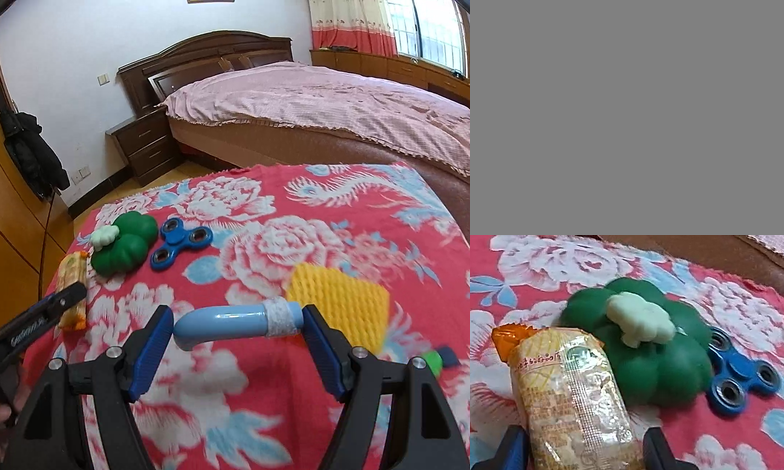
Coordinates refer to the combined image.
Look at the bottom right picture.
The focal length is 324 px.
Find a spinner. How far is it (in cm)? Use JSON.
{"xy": [737, 378], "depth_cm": 19.9}
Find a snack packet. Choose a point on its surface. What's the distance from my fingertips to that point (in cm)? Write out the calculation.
Where the fingertips would meet: pixel (588, 436), depth ~ 13.1 cm
Snack packet: pixel (580, 435), depth ~ 11.2 cm
Ahead = object depth - fingertip depth = 11.2 - 13.1 = -1.9 cm
Right of the fingertips ~ -0.3 cm
Down from the fingertips ~ -0.5 cm
Straight-line distance = sqrt(ahead**2 + right**2 + down**2) = sqrt((-1.9)**2 + (-0.3)**2 + (-0.5)**2) = 2.0 cm
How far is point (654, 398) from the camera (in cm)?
16.9
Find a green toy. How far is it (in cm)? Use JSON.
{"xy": [646, 362], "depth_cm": 16.3}
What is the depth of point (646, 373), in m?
0.162
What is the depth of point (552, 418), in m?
0.114
